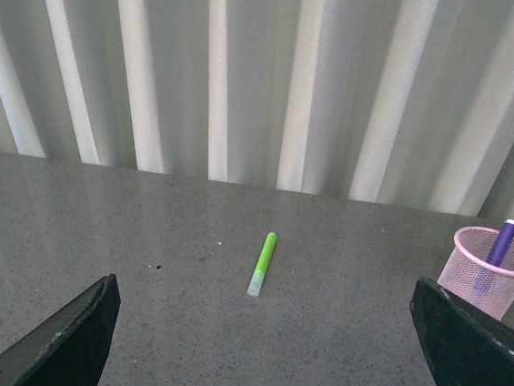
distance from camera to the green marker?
478 millimetres
